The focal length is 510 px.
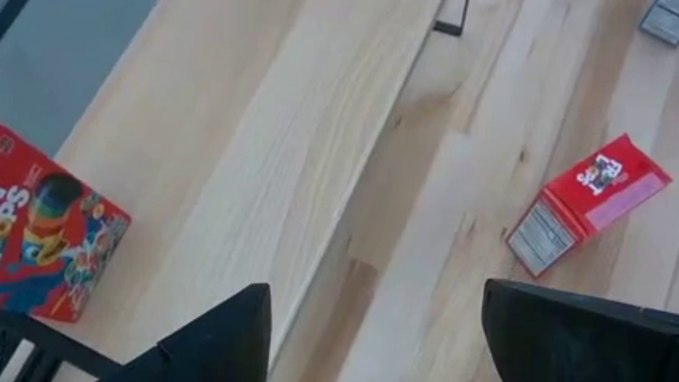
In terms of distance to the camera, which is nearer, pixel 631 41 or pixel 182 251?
pixel 182 251

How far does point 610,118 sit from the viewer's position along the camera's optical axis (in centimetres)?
48.1

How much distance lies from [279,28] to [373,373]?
0.278 meters

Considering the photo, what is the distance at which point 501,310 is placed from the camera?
9.6cm

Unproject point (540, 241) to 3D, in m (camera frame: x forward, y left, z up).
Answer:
(0.379, -0.150, -0.038)

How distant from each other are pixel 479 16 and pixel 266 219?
14.03 inches

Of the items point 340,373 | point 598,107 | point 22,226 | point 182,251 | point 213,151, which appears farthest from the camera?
point 598,107

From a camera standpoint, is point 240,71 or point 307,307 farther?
point 307,307

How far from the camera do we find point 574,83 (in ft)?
1.635

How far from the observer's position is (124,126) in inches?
13.54

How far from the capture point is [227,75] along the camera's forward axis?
354 millimetres

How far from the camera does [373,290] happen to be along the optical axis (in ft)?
1.434

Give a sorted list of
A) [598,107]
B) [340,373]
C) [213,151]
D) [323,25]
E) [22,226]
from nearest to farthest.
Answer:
[22,226] < [213,151] < [323,25] < [340,373] < [598,107]

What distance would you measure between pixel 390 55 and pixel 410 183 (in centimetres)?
15.3

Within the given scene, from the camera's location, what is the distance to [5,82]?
63.62 inches

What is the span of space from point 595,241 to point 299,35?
0.301m

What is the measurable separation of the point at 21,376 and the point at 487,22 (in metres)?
0.548

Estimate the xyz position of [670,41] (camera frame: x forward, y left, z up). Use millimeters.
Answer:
(500, -320, 144)

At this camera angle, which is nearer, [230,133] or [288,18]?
[230,133]

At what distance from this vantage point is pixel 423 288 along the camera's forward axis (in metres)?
0.434

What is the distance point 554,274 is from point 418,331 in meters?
0.125

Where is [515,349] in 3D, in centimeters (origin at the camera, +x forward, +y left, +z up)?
(9.0, -3.2, -2.9)

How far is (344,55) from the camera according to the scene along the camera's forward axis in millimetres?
353
